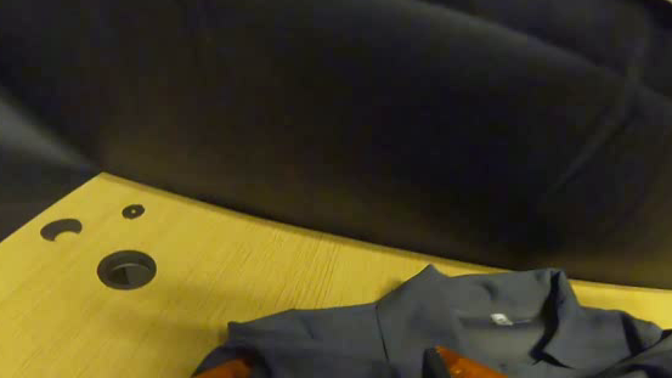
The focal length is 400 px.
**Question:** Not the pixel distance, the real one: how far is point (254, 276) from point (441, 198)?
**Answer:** 0.17 metres.

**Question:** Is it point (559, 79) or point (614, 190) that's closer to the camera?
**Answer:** Point (559, 79).

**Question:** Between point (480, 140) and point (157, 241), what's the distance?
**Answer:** 0.30 metres.

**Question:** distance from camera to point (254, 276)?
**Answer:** 0.33 metres.

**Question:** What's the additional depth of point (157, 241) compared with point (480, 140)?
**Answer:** 0.09 metres.

